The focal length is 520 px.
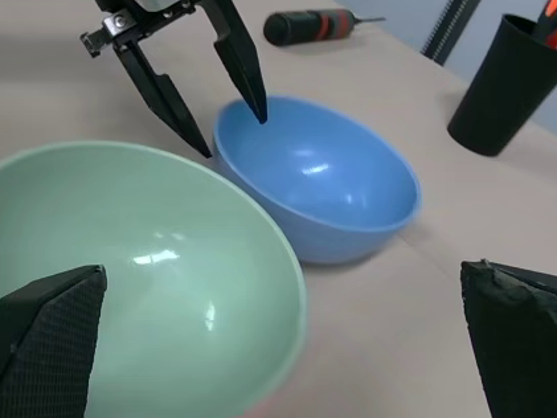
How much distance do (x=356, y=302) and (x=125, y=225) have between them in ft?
0.457

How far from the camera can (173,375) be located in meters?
0.223

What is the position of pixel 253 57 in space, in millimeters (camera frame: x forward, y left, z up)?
(312, 15, 90)

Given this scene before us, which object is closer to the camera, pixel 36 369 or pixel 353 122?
pixel 36 369

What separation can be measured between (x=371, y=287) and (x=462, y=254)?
10.2 cm

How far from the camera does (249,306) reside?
24.6 cm

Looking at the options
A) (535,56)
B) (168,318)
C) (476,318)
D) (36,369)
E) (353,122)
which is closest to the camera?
(36,369)

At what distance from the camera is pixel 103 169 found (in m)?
0.243

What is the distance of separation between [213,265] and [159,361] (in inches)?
2.20

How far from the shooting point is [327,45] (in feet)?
2.065

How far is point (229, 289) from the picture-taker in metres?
0.254

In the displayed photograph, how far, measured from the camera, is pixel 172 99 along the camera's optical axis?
1.025ft

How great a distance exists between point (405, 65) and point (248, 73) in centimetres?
41.5

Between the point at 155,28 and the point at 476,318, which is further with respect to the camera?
the point at 155,28

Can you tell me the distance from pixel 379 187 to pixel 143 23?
0.625 ft

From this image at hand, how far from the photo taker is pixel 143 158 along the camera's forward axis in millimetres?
247

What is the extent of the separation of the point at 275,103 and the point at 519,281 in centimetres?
28.6

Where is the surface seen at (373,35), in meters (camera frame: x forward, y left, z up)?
(0.728, -0.128, 0.237)

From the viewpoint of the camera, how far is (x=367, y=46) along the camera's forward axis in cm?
67.7

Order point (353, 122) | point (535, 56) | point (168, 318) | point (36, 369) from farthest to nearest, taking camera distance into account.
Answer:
1. point (535, 56)
2. point (353, 122)
3. point (168, 318)
4. point (36, 369)

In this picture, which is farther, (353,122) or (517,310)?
(353,122)

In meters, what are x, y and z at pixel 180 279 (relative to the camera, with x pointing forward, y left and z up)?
(0.259, 0.050, -0.036)

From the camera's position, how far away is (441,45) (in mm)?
882
